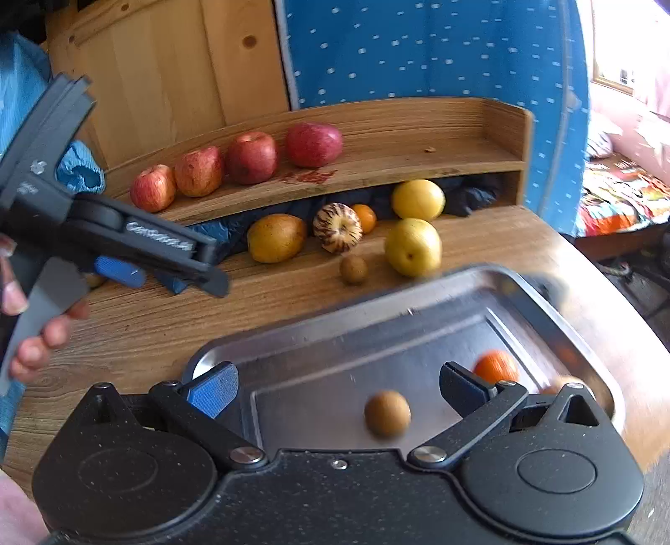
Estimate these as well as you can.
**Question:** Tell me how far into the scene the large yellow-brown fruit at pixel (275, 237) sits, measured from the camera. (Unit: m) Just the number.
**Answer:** 0.313

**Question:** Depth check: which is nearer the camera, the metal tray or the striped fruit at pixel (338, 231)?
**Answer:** metal tray

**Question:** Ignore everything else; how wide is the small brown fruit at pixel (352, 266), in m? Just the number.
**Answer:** 0.026

